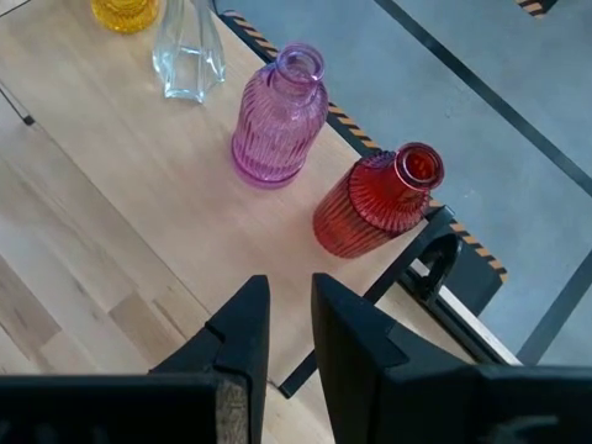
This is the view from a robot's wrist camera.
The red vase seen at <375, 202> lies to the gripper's right.
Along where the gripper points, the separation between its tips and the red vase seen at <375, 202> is 14 cm.
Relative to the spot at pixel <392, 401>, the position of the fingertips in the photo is higher.
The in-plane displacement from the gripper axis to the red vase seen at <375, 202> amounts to 7 cm right and 2 cm down.
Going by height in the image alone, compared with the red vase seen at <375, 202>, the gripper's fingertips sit lower.
